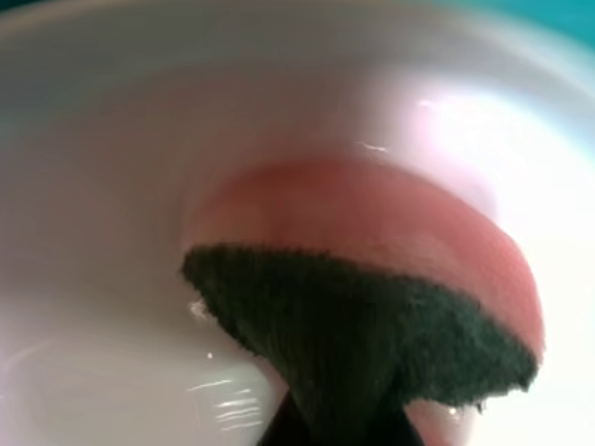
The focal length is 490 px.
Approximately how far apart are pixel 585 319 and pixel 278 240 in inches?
2.73

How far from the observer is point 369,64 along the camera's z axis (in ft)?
0.264

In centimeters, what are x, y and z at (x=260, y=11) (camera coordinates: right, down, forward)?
(-0.6, -3.3, 7.6)

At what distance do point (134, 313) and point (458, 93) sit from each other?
0.250 feet

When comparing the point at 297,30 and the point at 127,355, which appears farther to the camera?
the point at 127,355

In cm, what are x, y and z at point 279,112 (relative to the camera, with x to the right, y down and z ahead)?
(-0.3, -1.9, 8.5)

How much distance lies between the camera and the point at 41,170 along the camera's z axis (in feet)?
0.292

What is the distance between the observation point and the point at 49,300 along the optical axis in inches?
3.96

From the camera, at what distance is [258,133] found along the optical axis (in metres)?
0.086

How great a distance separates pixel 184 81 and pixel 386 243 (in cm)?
4.4

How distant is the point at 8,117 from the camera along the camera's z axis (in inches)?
3.29

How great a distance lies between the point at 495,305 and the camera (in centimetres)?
9.3

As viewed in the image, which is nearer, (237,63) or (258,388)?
(237,63)

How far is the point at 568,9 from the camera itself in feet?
0.245

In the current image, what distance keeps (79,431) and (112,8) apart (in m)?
0.091

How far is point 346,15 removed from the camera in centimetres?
7.6
